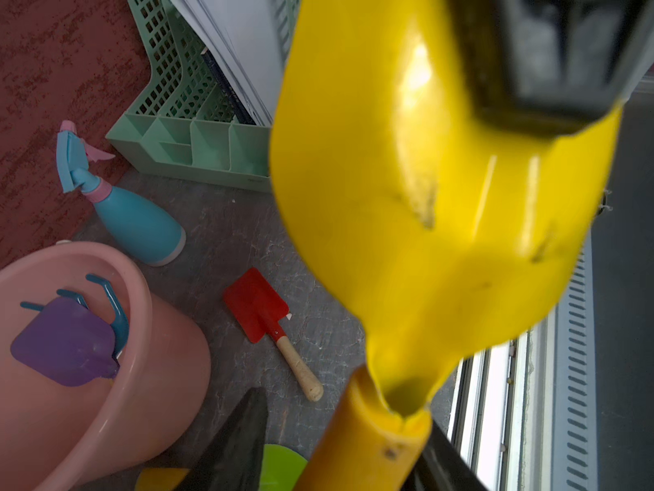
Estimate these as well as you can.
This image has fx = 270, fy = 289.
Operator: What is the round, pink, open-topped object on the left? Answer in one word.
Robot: Bucket
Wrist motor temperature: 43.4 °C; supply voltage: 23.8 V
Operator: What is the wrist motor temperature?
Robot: 43.4 °C
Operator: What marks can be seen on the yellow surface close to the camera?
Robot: It has a few dark smudges and scuffs.
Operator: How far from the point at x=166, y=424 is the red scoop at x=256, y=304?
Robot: Just about 16.6 centimetres.
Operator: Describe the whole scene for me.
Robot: A yellow tool with an orange handle is up close in front of the camera, above a grey surface. Around it are a small red shovel with a wooden handle, a blue spray bottle and a pink container with a purple tool and a blue pronged tool inside. A pale green organizer holding papers stands at the back, next to a dark red wall.
